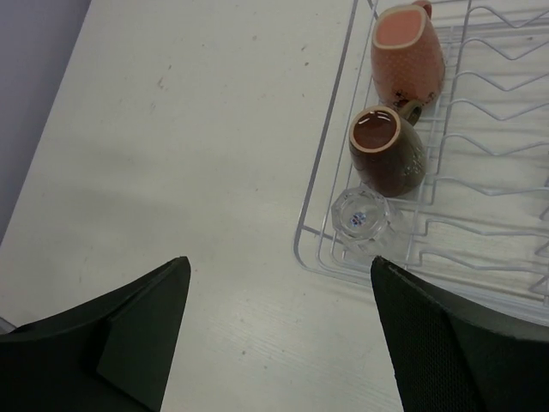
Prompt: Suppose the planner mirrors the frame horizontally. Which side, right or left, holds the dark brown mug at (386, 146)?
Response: left

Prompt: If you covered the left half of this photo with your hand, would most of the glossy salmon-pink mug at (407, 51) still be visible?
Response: yes

